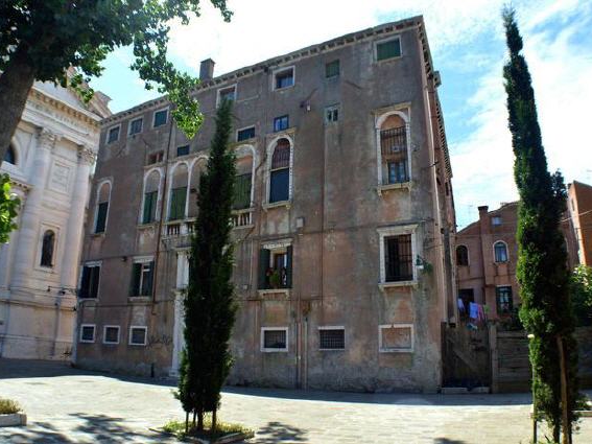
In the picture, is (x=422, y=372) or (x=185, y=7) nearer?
(x=185, y=7)

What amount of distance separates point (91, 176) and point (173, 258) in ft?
63.2

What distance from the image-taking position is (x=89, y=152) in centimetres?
3559

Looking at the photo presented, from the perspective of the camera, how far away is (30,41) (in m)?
9.37

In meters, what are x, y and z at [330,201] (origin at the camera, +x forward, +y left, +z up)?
(18.16, -1.31, 0.79)

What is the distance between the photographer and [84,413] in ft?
34.3

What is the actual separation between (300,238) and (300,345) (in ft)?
12.9

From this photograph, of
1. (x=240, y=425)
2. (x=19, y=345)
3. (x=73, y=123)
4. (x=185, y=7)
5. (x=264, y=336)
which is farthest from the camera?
(x=73, y=123)

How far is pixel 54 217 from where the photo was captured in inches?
1306

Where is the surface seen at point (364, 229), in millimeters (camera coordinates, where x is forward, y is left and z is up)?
(17211, -2479, -263)

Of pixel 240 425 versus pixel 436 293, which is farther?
pixel 436 293

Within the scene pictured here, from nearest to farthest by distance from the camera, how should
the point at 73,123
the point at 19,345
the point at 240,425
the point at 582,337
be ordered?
1. the point at 240,425
2. the point at 582,337
3. the point at 19,345
4. the point at 73,123

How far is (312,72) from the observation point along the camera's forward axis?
2022cm

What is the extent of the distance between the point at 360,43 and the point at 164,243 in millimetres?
12032

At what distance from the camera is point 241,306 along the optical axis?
1887 centimetres

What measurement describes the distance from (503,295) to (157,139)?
25280 millimetres

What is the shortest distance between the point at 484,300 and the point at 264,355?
71.0ft

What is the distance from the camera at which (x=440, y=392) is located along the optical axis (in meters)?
14.8

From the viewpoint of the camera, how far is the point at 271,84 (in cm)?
2122

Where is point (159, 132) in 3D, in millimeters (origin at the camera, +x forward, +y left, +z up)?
(24213, 6802, 4473)

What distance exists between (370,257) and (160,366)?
33.3ft

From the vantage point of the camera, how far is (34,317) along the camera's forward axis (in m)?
30.2

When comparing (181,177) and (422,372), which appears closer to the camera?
(422,372)
